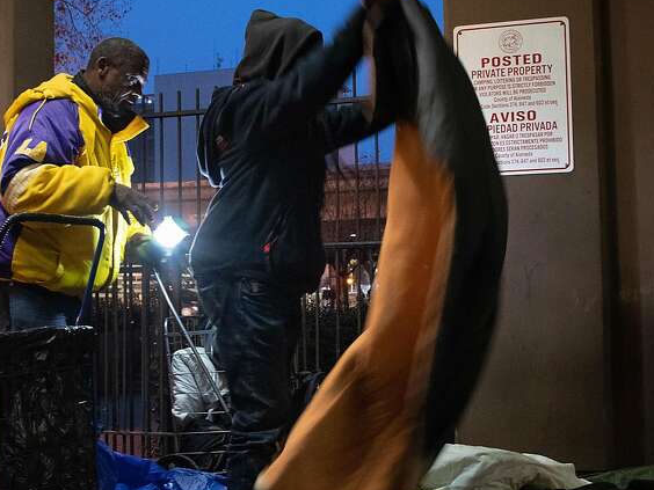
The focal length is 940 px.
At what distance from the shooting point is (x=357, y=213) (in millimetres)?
5899

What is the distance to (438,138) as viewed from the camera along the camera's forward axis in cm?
220

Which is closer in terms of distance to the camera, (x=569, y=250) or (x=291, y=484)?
(x=291, y=484)

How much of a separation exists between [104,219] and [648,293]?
9.00 ft

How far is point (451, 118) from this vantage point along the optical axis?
2.21 meters

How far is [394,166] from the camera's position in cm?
265

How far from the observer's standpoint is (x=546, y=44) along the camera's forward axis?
190 inches

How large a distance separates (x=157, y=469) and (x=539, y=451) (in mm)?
1911

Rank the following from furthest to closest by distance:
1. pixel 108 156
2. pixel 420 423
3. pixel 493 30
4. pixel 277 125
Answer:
pixel 493 30, pixel 108 156, pixel 277 125, pixel 420 423

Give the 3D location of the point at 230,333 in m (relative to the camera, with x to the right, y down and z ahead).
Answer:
(-0.35, 0.32, 3.42)

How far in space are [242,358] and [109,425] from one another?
12.2 feet

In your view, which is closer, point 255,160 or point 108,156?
point 255,160

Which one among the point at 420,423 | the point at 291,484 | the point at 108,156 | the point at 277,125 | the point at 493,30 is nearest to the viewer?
the point at 420,423

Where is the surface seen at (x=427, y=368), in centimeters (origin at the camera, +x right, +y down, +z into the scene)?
(23, 28, 209)

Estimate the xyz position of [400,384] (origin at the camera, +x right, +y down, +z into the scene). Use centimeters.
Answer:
(18, 35, 233)

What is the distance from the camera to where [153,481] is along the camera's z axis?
419cm

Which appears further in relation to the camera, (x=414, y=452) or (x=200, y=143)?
(x=200, y=143)

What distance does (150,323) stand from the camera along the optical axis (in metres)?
6.59

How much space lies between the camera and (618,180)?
486 centimetres

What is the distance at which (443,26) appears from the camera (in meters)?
5.17

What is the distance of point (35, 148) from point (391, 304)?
1.89 metres

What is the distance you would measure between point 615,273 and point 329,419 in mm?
2850

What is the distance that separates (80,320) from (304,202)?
95cm
